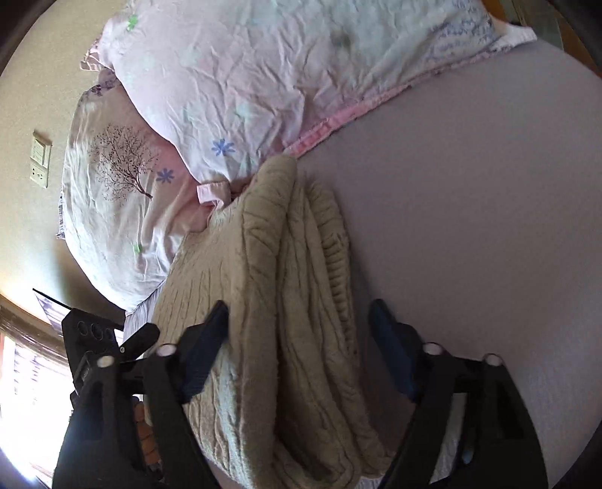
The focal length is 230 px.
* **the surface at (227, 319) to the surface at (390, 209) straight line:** 121 millimeters
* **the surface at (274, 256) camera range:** 127 millimeters
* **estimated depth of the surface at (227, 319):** 110 millimeters
